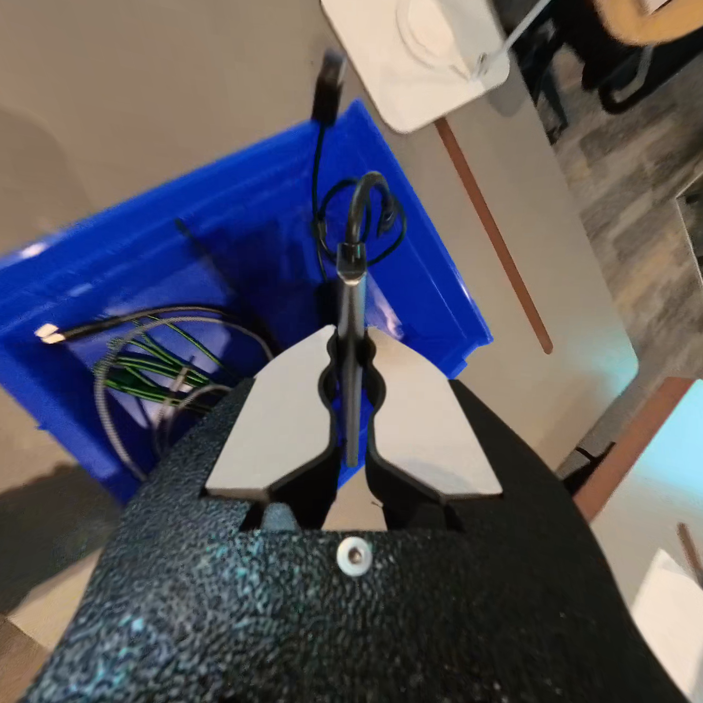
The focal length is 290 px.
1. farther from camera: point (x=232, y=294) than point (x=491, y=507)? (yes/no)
Yes
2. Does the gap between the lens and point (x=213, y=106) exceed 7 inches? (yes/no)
Yes
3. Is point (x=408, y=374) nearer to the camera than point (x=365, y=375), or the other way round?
Point (x=408, y=374) is nearer the lens.
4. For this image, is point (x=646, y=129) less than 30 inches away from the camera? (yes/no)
No
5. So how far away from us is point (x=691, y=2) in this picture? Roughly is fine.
Roughly 8 inches.
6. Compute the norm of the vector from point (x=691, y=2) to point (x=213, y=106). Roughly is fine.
approx 15 inches
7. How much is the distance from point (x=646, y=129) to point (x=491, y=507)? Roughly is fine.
About 106 inches apart.
